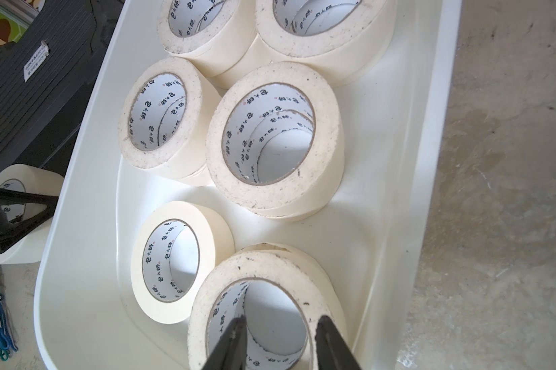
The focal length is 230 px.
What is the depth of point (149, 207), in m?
0.306
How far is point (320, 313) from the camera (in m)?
0.140
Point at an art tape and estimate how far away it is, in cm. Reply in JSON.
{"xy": [173, 98], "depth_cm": 27.2}
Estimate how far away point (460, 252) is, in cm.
18.1
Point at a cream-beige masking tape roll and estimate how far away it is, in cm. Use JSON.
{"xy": [184, 238], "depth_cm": 28.1}
